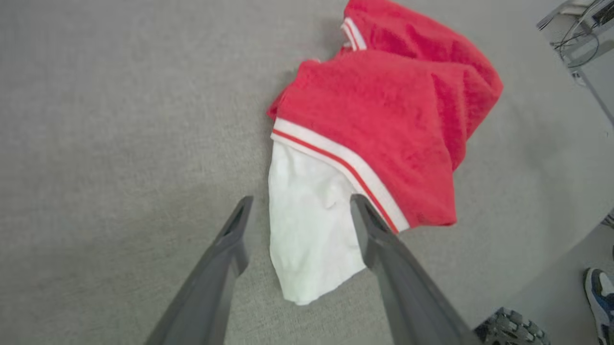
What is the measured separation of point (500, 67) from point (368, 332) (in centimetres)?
40.8

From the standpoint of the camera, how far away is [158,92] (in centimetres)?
19.8

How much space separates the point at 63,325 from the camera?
13.7 centimetres

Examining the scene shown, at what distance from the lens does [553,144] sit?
0.325 metres

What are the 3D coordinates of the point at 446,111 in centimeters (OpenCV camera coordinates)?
(12.2, -4.7, 20.1)

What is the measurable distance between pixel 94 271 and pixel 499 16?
2.262 ft

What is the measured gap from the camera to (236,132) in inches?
7.89

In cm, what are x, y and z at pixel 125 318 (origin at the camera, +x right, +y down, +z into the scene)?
(-11.7, 10.0, 14.7)

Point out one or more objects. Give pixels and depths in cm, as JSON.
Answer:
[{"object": "sleeve", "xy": [307, 230], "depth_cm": 16.6}]

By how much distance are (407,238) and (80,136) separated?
0.283m

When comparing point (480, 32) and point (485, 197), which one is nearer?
point (485, 197)

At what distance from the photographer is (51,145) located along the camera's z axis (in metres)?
0.166

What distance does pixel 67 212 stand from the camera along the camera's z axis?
15.5cm

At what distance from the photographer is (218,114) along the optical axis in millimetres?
203

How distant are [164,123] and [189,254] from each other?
105mm

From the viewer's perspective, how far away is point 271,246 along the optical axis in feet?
0.574

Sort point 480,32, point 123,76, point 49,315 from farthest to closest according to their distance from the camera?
1. point 480,32
2. point 123,76
3. point 49,315

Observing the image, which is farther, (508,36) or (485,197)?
(508,36)
